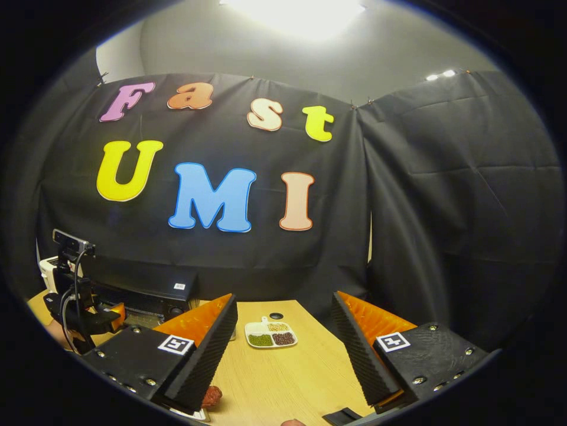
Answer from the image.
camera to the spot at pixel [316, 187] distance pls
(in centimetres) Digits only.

83.0

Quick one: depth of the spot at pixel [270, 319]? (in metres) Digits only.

0.578

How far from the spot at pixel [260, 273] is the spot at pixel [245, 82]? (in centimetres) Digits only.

109.9

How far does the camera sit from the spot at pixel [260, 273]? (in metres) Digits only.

0.744

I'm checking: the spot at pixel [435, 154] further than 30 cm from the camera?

Yep

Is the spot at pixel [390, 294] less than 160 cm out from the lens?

Yep

